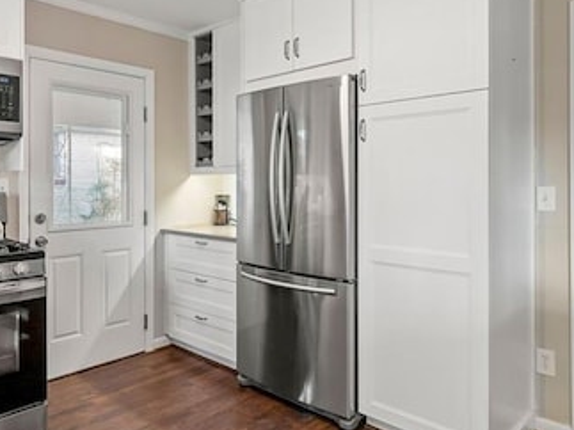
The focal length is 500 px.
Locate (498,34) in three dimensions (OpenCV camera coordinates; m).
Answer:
(0.91, -0.79, 2.23)

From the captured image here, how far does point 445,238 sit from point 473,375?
595 mm

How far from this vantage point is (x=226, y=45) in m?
3.62

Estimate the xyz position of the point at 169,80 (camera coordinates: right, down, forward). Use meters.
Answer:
(-0.92, -1.05, 3.79)

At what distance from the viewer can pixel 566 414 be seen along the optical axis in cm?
264

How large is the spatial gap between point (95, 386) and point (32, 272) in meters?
1.10

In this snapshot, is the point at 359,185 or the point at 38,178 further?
the point at 38,178

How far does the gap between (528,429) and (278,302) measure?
4.54 feet

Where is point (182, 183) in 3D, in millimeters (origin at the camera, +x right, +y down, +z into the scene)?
(-849, -254, 3940)

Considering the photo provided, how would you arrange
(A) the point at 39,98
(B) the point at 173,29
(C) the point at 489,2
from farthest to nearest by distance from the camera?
(B) the point at 173,29, (A) the point at 39,98, (C) the point at 489,2

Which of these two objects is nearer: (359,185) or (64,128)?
(359,185)

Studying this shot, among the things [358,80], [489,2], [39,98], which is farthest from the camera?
[39,98]

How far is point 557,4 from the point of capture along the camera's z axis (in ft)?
8.40

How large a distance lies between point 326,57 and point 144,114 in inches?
62.0

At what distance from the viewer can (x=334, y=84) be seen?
2544mm

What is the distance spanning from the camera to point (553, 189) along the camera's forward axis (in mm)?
2607

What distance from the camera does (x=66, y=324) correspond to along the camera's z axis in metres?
3.20

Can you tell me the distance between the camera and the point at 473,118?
2.19 metres

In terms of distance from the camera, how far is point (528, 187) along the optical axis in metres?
2.60

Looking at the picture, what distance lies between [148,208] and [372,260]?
1.86 metres

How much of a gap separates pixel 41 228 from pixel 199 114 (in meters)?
1.48

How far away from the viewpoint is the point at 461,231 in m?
2.26

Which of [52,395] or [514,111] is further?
[52,395]
